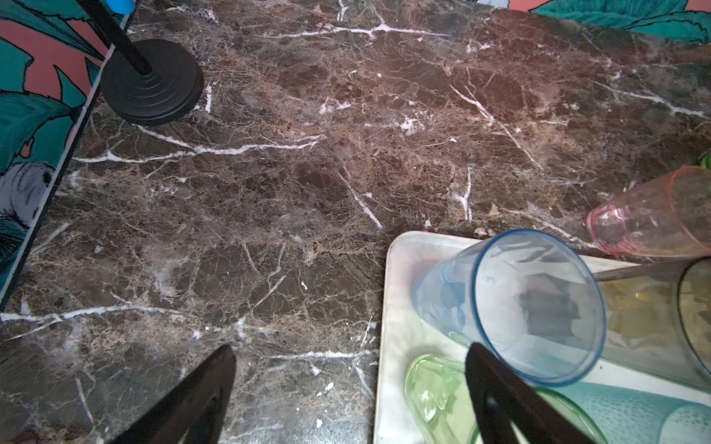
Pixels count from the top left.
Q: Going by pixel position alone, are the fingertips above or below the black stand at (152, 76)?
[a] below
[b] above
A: [a] below
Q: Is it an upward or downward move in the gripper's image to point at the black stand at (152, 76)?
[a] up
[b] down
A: [a] up
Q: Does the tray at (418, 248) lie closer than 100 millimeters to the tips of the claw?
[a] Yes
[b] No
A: [b] No
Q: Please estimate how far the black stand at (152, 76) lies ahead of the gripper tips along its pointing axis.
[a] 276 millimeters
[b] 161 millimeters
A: [a] 276 millimeters
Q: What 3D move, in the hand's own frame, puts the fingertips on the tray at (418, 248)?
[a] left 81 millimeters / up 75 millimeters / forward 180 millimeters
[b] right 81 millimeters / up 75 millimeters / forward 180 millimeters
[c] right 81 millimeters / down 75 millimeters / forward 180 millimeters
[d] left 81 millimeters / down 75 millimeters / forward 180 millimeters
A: [c] right 81 millimeters / down 75 millimeters / forward 180 millimeters
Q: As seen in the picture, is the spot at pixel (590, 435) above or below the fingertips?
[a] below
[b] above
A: [a] below
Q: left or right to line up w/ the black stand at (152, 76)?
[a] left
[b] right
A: [a] left
